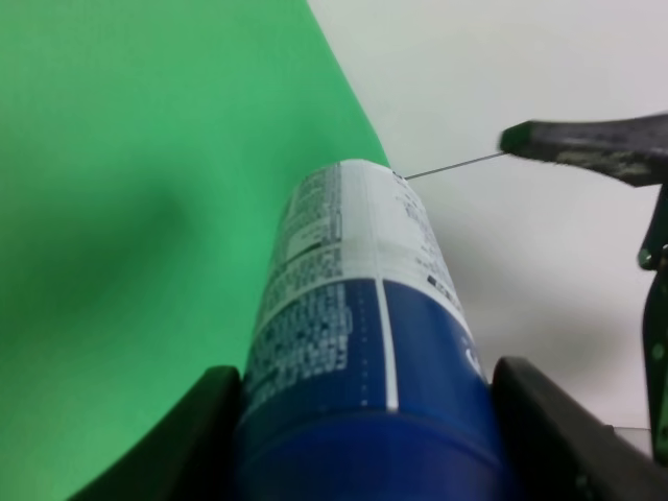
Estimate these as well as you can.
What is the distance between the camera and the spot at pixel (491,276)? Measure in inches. 23.9 in.
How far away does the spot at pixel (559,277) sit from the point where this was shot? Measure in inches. 23.0 in.
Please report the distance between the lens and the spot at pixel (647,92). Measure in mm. 463 mm.
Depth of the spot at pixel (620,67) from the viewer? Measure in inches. 18.0 in.
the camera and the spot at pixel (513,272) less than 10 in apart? No.
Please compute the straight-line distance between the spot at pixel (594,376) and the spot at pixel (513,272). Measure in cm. 15.5 cm.
